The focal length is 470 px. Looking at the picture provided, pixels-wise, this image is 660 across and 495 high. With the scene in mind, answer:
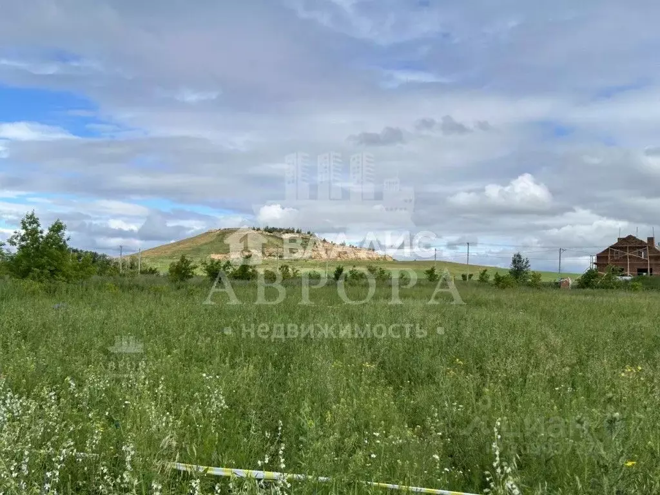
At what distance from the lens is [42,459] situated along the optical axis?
3090 millimetres

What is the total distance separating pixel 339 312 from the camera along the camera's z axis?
10070 mm

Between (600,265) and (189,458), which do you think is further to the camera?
(600,265)

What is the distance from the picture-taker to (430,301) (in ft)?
45.2

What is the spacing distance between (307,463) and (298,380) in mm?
1788

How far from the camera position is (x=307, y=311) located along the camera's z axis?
10.1 m

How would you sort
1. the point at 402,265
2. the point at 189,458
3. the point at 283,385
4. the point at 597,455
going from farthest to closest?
the point at 402,265, the point at 283,385, the point at 189,458, the point at 597,455

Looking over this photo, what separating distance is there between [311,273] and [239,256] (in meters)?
7.08

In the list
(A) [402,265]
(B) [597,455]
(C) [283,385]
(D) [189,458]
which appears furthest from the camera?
(A) [402,265]

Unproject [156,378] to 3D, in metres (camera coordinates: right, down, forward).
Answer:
(-1.82, 1.37, 4.87)

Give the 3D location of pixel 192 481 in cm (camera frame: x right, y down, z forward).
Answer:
(-84, 142, 283)

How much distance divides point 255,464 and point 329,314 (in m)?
5.98

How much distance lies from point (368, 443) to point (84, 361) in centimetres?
350

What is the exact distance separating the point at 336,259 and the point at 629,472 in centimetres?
5639

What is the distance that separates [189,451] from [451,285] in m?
20.5

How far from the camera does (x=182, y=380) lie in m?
4.73

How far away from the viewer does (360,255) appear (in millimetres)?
64250

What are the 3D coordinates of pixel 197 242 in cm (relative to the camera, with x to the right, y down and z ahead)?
(-2091, -76, 7350)

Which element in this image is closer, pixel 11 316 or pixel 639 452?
pixel 639 452

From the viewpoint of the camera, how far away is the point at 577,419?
2.98 m

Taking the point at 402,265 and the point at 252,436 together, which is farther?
the point at 402,265

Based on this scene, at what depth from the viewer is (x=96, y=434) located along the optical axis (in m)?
3.25

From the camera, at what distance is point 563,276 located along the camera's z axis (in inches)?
2537
